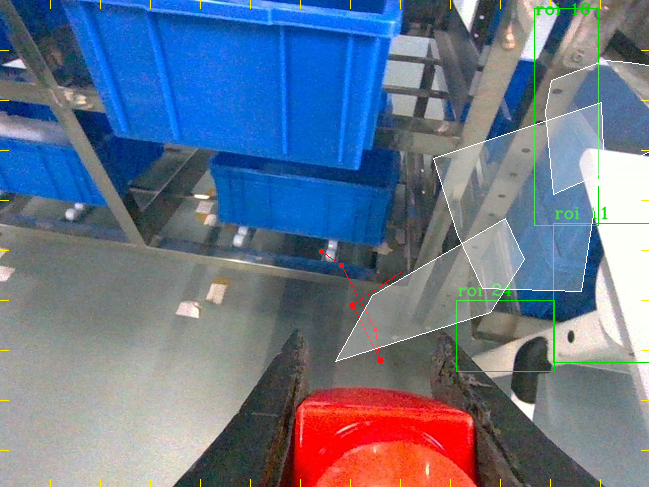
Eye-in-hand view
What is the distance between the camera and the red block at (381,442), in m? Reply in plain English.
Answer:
The camera is 0.066 m from the red block at (381,442).
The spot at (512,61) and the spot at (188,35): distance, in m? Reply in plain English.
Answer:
The distance is about 0.379 m.
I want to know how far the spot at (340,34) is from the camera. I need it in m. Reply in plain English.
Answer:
It's roughly 0.380 m from the lens.
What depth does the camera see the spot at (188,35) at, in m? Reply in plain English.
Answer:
The camera is 0.400 m from the spot at (188,35).
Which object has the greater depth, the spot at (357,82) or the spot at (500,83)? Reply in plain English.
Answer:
Farther: the spot at (500,83)
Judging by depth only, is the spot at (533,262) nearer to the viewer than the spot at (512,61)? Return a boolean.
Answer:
false
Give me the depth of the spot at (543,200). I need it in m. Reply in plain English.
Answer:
0.769 m, roughly.
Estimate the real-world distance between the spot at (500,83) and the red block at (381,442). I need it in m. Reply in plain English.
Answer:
roughly 0.562 m
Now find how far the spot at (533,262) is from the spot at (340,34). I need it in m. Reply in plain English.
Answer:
Somewhere around 0.576 m.
